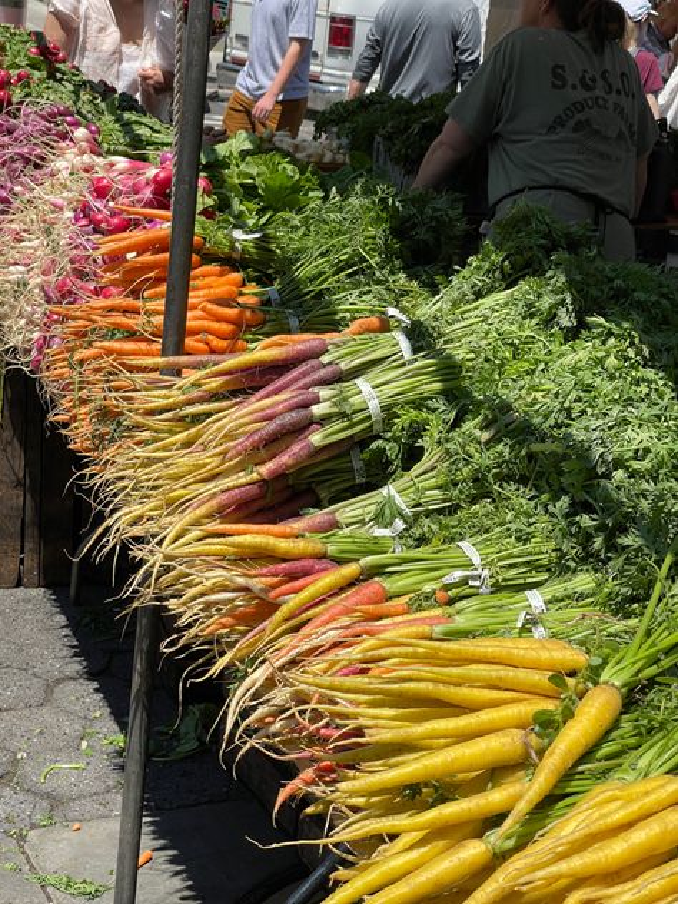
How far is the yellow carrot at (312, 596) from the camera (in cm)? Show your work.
Opposite edges: (265, 625), (361, 566)
Real size ≈ 20.7 cm
Size in the image = √((361 - 265)² + (625 - 566)²) = 113 px
Focal length ≈ 1270 px
Depth = focal length × real size / size in the image = 1270 × 20.7 / 113 = 232.6 cm
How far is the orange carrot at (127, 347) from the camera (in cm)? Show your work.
Opposite edges: (93, 346), (161, 349)
Real size ≈ 17.2 cm
Size in the image = √((161 - 93)² + (349 - 346)²) = 68 px
Depth = focal length × real size / size in the image = 1270 × 17.2 / 68 = 321.2 cm
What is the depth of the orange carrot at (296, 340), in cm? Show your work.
Opposite edges: (256, 345), (339, 333)
Real size ≈ 20.1 cm
Size in the image = √((339 - 256)² + (345 - 333)²) = 84 px
Depth = focal length × real size / size in the image = 1270 × 20.1 / 84 = 303.9 cm
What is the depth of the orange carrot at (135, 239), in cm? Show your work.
Opposite edges: (98, 251), (171, 234)
Real size ≈ 20.7 cm
Size in the image = √((171 - 98)² + (251 - 234)²) = 75 px
Depth = focal length × real size / size in the image = 1270 × 20.7 / 75 = 350.5 cm
